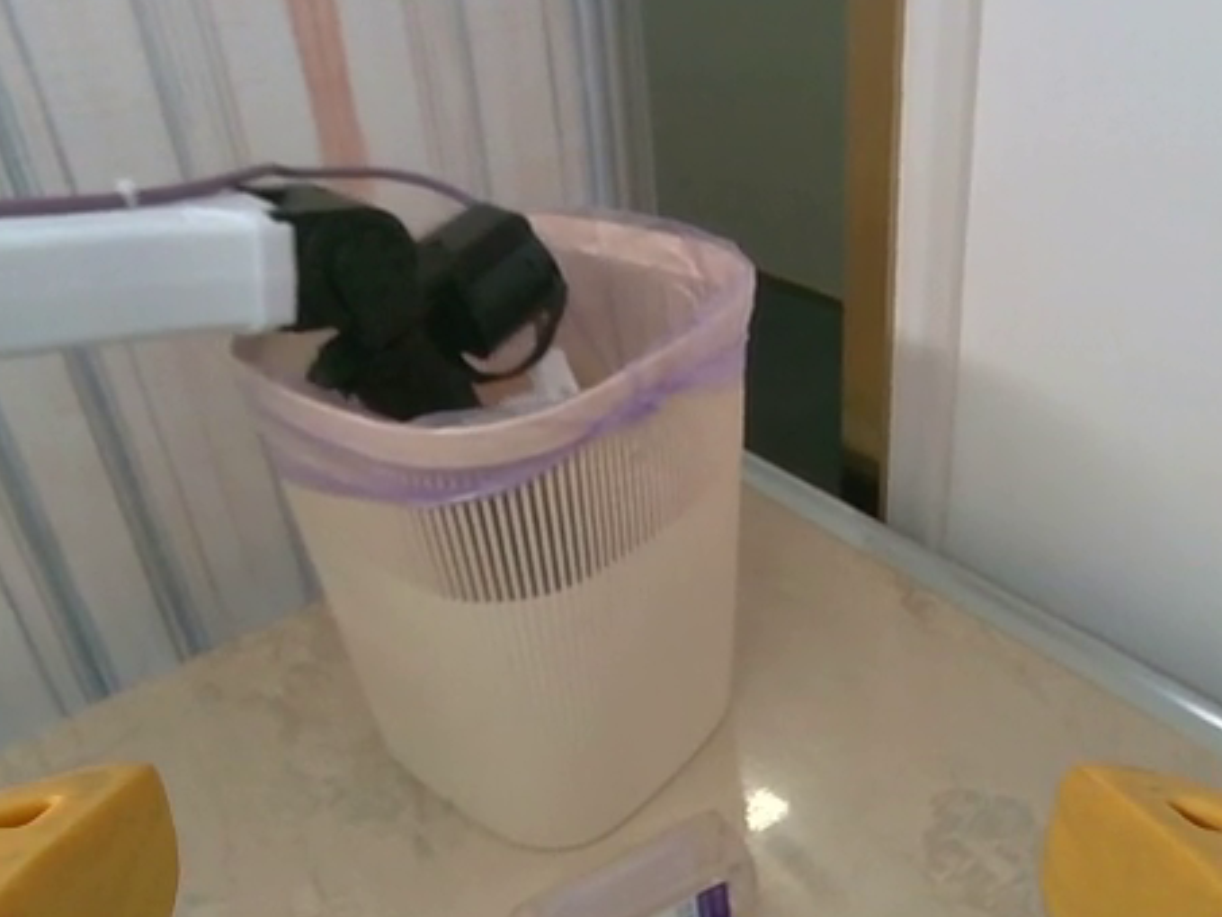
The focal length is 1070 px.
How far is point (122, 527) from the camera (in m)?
0.816
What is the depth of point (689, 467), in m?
0.566
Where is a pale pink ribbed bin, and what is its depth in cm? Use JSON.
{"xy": [532, 570], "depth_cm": 51.9}
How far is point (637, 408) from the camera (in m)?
0.505
